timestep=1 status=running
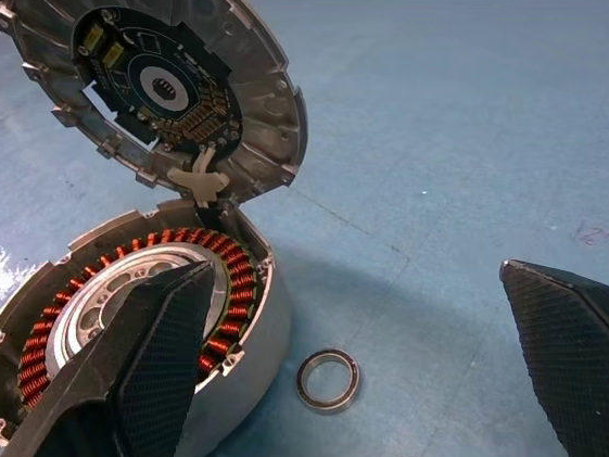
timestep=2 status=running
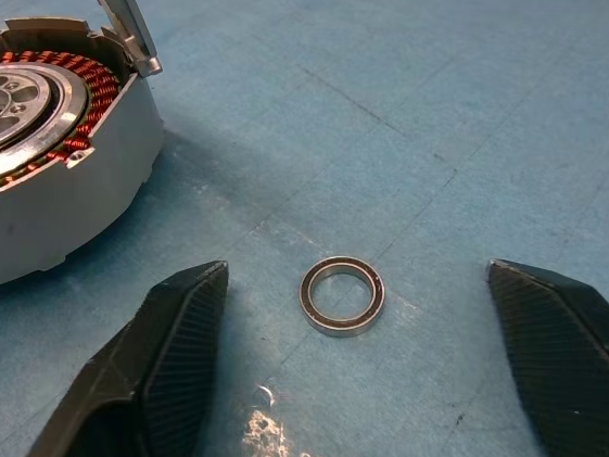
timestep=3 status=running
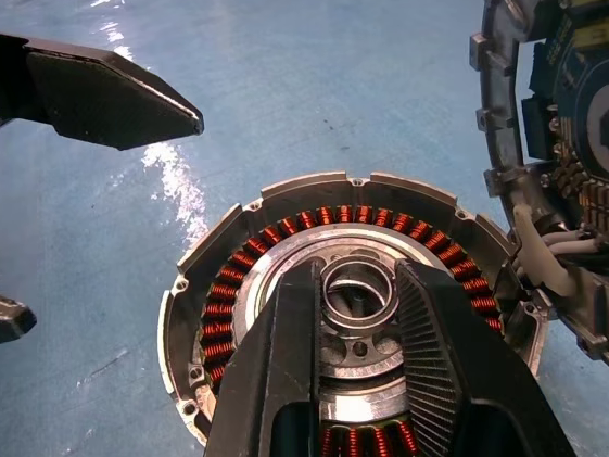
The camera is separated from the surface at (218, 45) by 11.8 inches.
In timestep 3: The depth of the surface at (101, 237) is 7.0 inches.
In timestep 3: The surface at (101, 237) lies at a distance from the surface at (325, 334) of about 4.8 inches.
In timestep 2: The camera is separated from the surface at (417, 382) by 3.7 inches.
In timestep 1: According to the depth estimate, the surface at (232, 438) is 5.2 inches from the camera.
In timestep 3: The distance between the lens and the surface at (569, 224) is 3.6 inches.
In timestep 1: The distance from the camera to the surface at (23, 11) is 4.6 inches.
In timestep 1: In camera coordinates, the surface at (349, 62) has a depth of 12.3 inches.
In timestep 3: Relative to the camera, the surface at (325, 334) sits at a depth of 3.9 inches.
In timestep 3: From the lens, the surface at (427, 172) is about 7.4 inches away.
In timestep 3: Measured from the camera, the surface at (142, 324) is 5.8 inches away.
